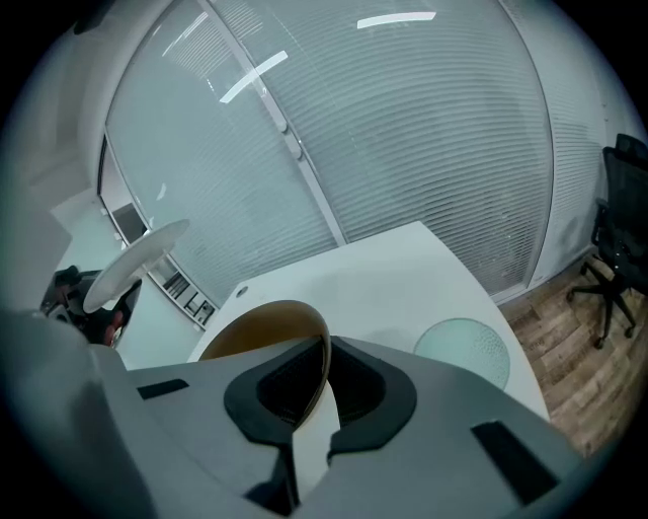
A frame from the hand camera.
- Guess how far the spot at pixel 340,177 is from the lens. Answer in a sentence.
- The depth is 47.2cm.
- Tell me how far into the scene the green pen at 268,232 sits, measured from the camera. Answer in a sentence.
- There isn't a green pen in this view.
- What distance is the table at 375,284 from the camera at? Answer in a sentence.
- It's 31.1cm away.
